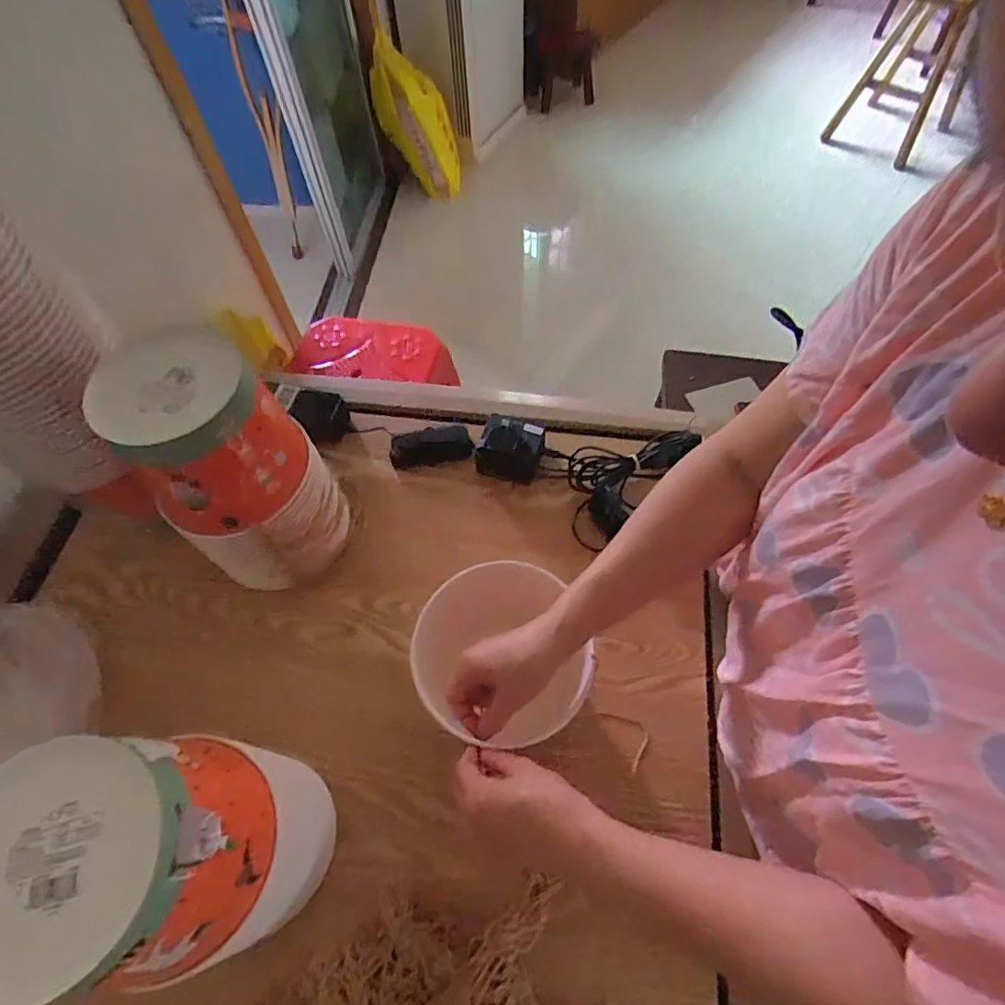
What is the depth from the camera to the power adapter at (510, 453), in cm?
73.4
